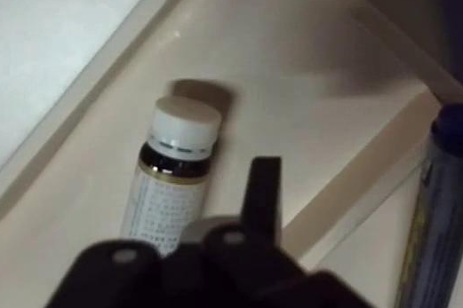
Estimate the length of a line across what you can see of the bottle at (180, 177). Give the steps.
True size: about 2.3 cm
Opposite edges: (136, 167), (206, 184)
Size in pixels = sqrt((206 - 136)^2 + (184 - 167)^2) = 72 px
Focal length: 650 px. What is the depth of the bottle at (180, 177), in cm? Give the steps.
Depth = focal length * true size / size in pixels = 650 * 2.3 / 72 = 20.8 cm
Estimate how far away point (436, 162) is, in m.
0.202
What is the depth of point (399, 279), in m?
0.245
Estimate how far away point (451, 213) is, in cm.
20.7
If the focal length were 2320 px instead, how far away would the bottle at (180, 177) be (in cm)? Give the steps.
Depth = focal length * true size / size in pixels = 2320 * 2.3 / 72 = 74.1 cm
